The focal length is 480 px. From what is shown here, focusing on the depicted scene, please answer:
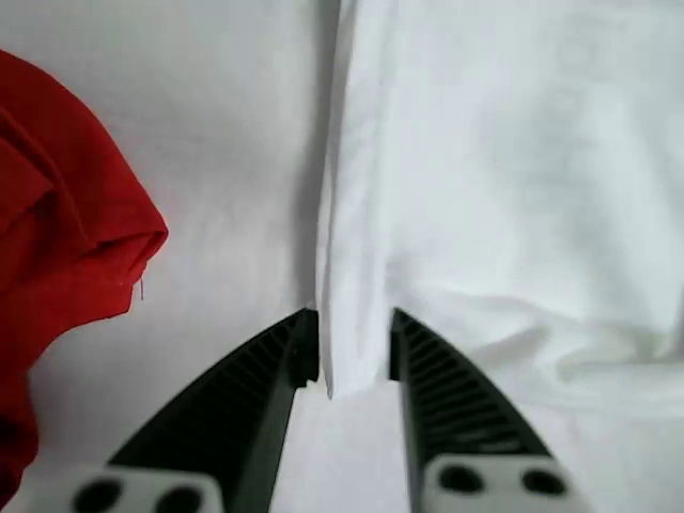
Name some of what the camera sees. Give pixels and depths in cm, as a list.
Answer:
- red shirt (53,246): 15.5 cm

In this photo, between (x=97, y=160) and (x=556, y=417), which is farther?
(x=556, y=417)

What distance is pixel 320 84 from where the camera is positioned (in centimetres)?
16.7

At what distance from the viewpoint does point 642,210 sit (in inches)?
6.85

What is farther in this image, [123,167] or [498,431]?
[123,167]

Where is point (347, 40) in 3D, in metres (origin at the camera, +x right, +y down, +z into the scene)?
(0.002, -0.073, 0.164)

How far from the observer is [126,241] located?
0.525ft

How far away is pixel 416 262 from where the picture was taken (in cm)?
18.0

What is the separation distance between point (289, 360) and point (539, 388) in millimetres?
120

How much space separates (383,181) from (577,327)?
93 millimetres

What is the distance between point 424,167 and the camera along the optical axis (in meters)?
0.173

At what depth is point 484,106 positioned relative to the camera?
0.168m

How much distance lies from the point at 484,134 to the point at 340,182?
5.3cm

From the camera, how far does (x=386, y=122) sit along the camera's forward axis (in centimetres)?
17.0

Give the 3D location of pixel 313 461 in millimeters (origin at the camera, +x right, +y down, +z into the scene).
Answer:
(-11, 84, 199)

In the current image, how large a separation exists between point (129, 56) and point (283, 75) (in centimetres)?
5.3

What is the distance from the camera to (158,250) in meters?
0.181
